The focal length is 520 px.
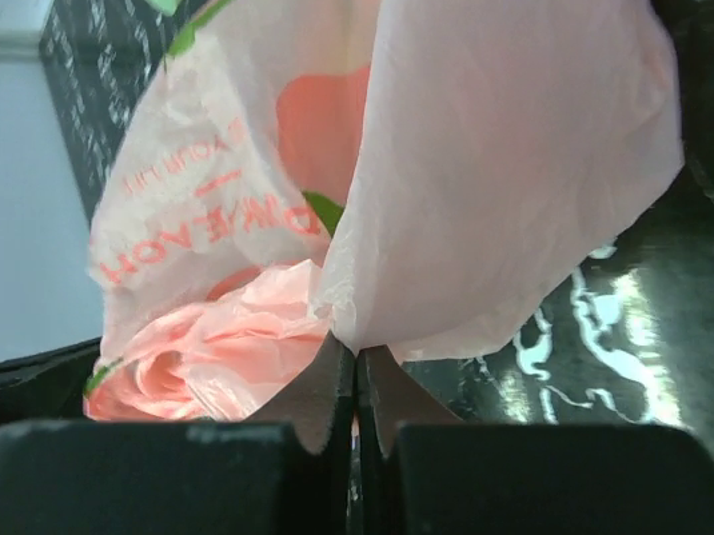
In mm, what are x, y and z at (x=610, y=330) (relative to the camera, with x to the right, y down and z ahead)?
(115, 28, 234)

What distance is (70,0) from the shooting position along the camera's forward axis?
0.639 m

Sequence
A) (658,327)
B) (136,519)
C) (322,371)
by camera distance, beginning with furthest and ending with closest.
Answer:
(658,327) > (322,371) > (136,519)

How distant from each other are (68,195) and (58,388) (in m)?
0.628

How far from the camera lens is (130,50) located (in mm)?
540

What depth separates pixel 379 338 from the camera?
129 mm

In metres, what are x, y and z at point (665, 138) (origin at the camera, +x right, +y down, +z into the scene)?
(0.110, -0.046, 0.183)

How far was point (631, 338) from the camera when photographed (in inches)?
8.97

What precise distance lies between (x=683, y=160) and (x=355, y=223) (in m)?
0.147

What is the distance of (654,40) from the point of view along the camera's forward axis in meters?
0.181

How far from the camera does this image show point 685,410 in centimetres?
21.8

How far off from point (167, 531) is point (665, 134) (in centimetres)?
20.5

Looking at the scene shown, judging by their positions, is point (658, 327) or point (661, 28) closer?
point (661, 28)

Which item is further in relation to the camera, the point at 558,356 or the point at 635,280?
the point at 558,356

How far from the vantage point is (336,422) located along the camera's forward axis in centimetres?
8.0

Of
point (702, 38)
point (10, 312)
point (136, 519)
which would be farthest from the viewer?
point (10, 312)

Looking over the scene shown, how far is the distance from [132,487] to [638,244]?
0.754 feet

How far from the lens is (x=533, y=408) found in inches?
10.76

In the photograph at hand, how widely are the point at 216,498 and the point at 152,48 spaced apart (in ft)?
1.819

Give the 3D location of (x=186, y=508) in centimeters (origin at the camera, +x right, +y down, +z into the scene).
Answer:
(-1.0, 1.4, 3.0)

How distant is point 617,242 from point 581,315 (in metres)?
0.039

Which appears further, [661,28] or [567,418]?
[567,418]

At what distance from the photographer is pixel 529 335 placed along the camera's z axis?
0.266m
